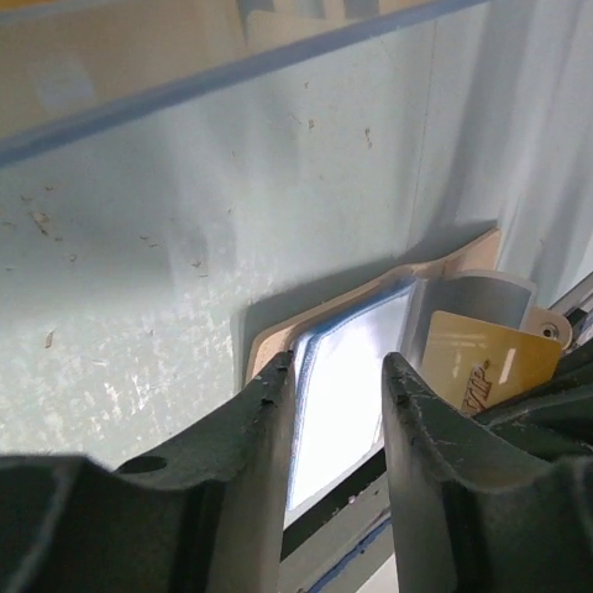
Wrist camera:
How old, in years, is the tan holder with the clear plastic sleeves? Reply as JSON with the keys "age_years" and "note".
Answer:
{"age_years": null, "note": "The photo does not show how old the holder is."}
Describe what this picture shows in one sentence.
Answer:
A close-up view past dark gripper fingers shows a tan holder with clear plastic sleeves and a yellow card, against a scuffed pale surface with small brown flecks.
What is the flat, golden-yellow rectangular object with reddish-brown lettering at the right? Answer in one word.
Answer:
Card
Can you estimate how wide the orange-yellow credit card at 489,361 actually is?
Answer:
Approximately 2.0 inches
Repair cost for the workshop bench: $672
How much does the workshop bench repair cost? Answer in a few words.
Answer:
It costs $672.
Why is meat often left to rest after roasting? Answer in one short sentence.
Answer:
Resting helps the meat keep its juices when it is sliced.
